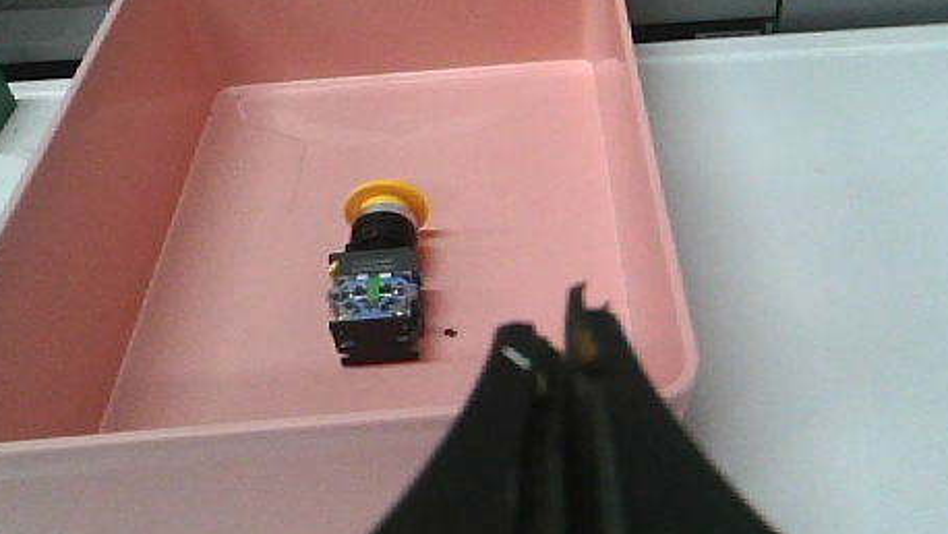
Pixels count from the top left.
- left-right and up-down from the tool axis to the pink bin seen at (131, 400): Left 17.3 cm, then down 18.5 cm
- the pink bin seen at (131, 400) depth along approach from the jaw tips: 25.5 cm
